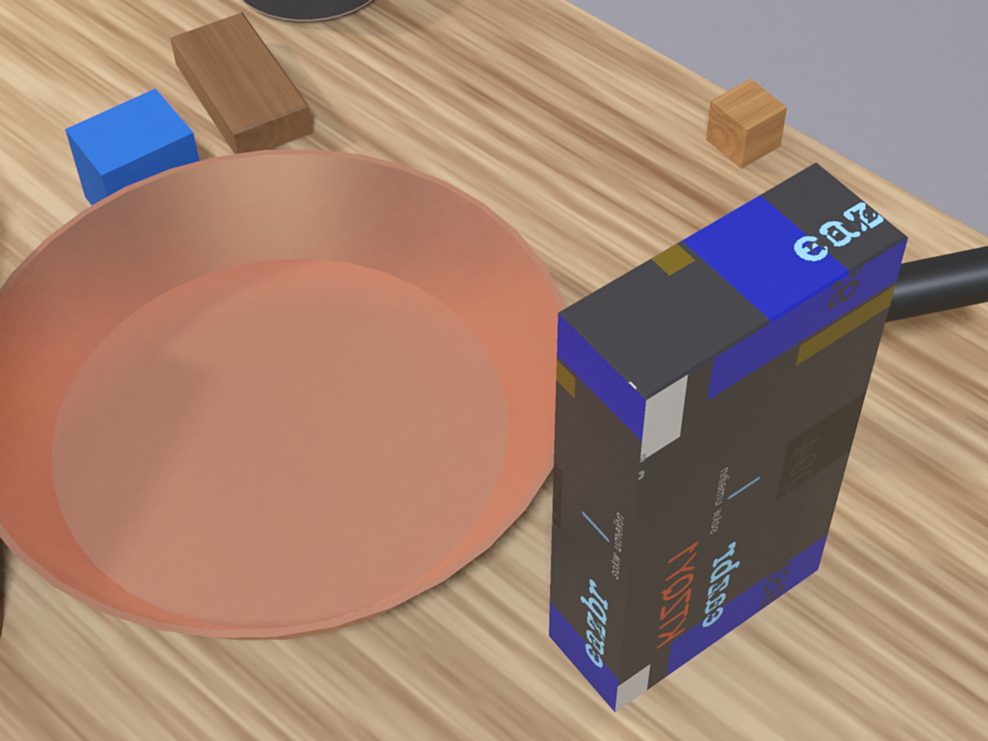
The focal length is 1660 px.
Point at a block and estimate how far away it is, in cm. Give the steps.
Position in the image: (241, 85)
Edges: (205, 108), (277, 61)
Span in pixels = √((277 - 205)² + (108 - 61)²) = 86 px
Physical span ≈ 4.1 cm
Distance = focal length × physical span / span in pixels = 1660 × 4.1 / 86 = 79.1 cm
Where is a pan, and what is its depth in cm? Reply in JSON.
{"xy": [287, 391], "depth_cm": 68.9}
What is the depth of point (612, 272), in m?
0.733
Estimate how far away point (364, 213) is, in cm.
72.2
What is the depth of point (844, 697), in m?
0.604
